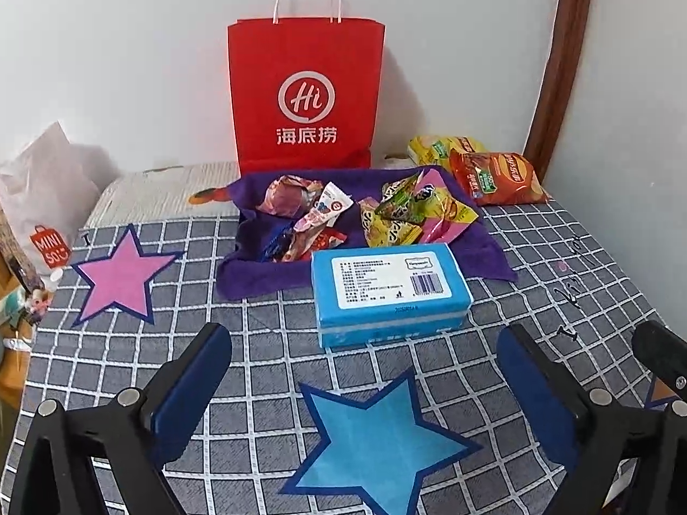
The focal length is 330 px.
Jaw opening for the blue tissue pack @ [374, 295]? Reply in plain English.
Looks like 0.099 m.
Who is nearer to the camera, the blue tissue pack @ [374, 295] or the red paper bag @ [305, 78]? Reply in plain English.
Should be the blue tissue pack.
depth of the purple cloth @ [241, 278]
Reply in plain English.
Close to 0.358 m.
